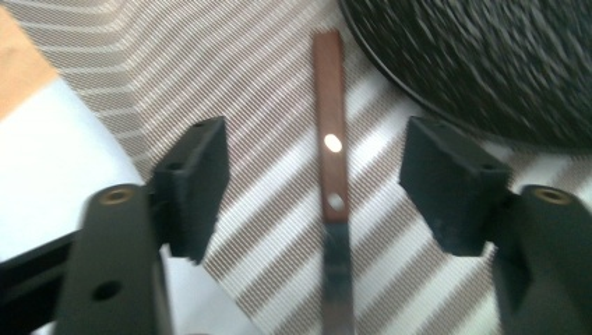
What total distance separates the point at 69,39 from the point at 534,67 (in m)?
0.232

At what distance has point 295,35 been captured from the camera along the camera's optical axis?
6.59 inches

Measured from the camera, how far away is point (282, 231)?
14.6cm

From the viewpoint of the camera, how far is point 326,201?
146 millimetres

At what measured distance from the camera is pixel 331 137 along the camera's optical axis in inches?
5.98

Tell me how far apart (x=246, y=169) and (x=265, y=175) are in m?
0.010

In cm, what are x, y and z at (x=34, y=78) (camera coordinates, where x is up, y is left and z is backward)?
(5.6, 16.5, -19.0)

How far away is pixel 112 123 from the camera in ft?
0.478

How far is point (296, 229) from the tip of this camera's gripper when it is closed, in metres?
0.052

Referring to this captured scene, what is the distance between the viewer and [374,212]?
0.146 meters

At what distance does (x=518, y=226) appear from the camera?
0.221ft

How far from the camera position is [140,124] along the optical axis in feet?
0.526

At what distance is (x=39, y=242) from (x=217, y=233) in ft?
0.299

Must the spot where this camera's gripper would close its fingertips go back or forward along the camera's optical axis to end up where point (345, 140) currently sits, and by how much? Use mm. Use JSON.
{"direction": "forward", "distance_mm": 44}

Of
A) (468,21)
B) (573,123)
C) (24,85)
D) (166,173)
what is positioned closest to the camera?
(166,173)

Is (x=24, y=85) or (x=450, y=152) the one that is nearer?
(x=450, y=152)

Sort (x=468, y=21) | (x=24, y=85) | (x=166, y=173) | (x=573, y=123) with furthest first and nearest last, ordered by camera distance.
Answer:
(x=24, y=85) > (x=468, y=21) > (x=573, y=123) > (x=166, y=173)

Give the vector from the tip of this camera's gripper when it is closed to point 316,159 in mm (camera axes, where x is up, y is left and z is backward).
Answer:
(-1, -5, -45)

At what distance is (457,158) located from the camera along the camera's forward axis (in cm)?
7.9

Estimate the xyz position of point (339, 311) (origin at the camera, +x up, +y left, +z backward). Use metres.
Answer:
(-0.065, -0.020, -0.137)

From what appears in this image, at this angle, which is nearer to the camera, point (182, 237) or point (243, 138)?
point (182, 237)

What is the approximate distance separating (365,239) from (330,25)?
0.116 m

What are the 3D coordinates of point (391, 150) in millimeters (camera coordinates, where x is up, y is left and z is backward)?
(9, -48, -151)

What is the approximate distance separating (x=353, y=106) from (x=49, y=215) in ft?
0.546

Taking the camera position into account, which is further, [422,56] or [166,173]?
[422,56]

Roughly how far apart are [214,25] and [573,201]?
174mm

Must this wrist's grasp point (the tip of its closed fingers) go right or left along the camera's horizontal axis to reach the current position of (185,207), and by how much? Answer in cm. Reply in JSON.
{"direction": "left", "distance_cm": 3.2}
